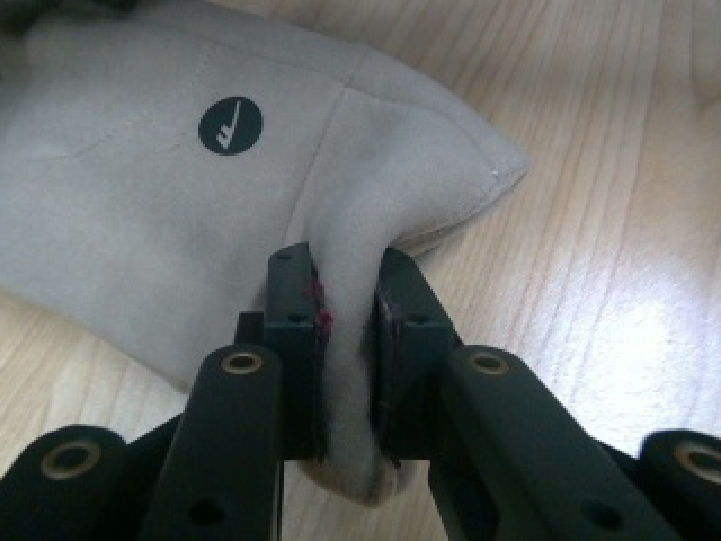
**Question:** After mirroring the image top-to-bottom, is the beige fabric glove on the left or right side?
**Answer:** left

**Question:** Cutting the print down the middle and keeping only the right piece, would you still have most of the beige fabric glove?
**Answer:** no

